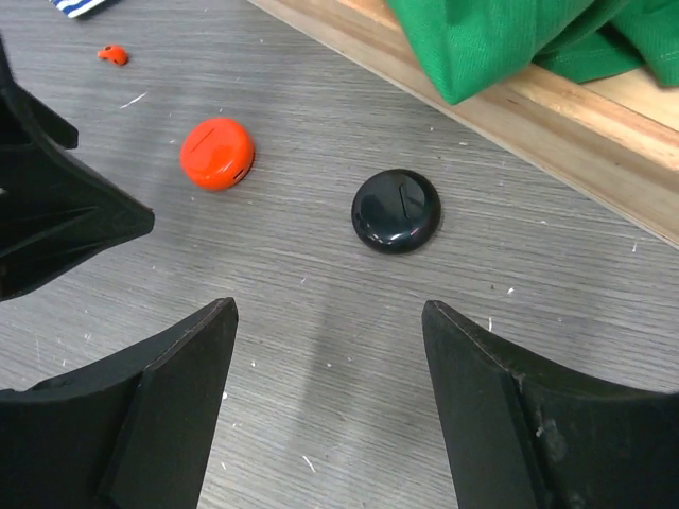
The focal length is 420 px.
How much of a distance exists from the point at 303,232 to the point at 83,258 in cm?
11.7

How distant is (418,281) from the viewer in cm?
22.6

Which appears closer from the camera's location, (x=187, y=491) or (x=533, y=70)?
(x=187, y=491)

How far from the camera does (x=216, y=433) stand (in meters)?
0.230

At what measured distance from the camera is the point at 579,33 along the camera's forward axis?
0.169 m

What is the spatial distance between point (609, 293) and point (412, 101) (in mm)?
155

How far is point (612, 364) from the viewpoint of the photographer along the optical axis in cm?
19.1

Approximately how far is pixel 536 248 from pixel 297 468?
16.8 cm

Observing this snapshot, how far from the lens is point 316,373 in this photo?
0.740 feet

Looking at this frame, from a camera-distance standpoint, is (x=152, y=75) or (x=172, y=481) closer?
(x=172, y=481)

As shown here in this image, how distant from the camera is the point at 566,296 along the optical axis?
0.205m

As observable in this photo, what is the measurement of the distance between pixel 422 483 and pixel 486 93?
19.3cm

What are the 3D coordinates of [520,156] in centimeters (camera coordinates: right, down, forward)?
(10.4, -5.7, 23.0)

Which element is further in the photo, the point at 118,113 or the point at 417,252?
the point at 118,113

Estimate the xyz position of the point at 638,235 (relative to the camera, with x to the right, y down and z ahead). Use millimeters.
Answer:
(151, -12, 205)

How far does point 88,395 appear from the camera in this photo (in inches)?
2.59

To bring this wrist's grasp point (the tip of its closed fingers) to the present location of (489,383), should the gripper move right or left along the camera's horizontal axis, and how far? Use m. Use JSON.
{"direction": "right", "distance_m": 0.035}

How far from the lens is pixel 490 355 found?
0.092m

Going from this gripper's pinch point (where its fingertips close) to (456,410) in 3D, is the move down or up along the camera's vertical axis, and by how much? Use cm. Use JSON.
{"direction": "down", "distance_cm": 2.2}

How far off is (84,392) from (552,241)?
21.5cm

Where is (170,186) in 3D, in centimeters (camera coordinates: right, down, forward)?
(-11.5, -5.1, 29.1)

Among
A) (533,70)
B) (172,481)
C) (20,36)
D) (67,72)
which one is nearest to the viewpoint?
(172,481)

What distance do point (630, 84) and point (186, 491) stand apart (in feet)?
0.903

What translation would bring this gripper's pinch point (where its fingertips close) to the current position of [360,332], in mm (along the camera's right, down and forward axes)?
(16, 22, 77)

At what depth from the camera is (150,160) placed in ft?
0.994

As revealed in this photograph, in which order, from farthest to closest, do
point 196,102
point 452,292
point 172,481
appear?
point 196,102
point 452,292
point 172,481

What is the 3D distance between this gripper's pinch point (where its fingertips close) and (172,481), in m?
0.073
